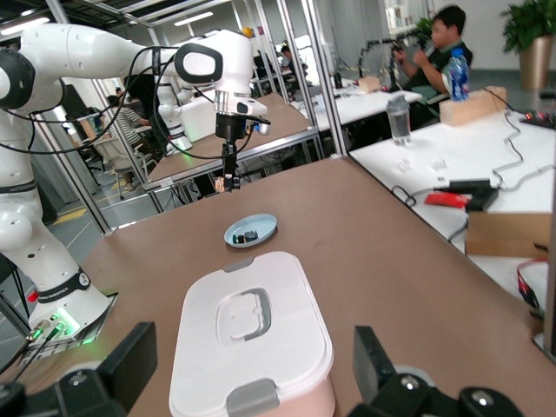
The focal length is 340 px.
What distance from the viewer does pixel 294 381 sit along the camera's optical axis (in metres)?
0.425

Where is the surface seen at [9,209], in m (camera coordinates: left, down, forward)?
(0.625, 0.000, 0.768)

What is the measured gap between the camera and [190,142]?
270.9 centimetres

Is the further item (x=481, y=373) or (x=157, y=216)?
(x=157, y=216)

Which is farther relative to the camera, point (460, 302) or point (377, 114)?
point (377, 114)

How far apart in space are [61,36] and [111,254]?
889 mm

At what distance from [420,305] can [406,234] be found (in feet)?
0.846

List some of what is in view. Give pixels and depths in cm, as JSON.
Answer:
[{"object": "box", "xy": [252, 339], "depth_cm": 50.6}, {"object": "switch", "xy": [251, 236], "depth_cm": 108.3}]

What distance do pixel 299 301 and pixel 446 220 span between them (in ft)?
1.787

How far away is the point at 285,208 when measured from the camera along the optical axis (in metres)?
1.231

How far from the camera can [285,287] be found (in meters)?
0.592

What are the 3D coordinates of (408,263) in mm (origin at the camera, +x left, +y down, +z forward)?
(-299, 125, 780)

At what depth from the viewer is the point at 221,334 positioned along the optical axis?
0.532 meters

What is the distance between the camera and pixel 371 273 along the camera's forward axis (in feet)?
2.588

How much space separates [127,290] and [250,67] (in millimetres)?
764

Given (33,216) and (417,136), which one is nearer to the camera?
(33,216)

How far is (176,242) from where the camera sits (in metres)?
1.243

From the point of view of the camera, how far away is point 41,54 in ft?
2.098
